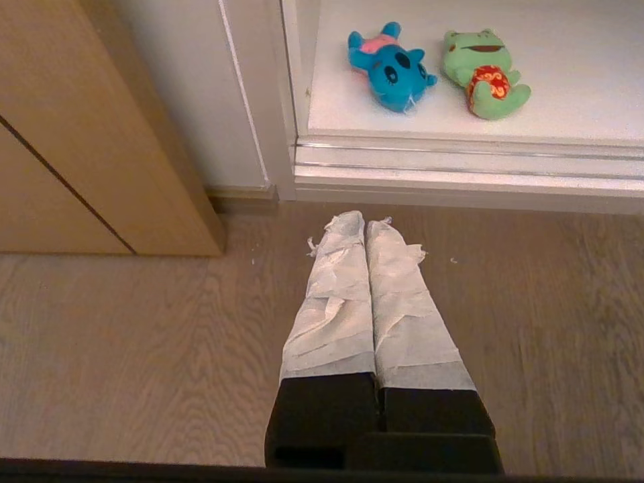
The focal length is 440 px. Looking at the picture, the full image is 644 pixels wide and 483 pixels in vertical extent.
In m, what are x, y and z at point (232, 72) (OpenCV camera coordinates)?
(-0.114, -0.214, 0.556)

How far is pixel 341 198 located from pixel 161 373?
446mm

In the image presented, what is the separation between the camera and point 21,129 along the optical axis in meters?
0.479

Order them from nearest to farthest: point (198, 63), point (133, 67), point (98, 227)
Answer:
1. point (133, 67)
2. point (198, 63)
3. point (98, 227)

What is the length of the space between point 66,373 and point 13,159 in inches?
14.92

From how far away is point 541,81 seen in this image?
0.868m

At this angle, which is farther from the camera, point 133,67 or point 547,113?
point 547,113

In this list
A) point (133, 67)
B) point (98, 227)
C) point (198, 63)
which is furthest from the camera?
point (98, 227)

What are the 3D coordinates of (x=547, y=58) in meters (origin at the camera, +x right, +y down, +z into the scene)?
(0.459, -0.374, 0.893)

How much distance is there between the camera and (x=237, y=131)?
2.155ft

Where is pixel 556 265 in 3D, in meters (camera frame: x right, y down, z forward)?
(0.422, 0.043, 0.788)

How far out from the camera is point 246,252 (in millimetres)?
810

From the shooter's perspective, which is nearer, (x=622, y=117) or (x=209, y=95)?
(x=209, y=95)

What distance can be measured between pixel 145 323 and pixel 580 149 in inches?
33.30

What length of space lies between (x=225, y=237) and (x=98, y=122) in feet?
1.258

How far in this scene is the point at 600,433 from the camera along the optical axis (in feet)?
2.180

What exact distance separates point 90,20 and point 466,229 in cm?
67.4

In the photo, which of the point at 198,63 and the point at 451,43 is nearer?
the point at 198,63

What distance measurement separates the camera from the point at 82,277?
2.605 feet

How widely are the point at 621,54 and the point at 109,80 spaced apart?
0.974 meters

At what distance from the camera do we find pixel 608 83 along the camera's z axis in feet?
2.833

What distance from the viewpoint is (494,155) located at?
807 mm

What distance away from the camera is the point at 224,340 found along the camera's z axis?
737 millimetres
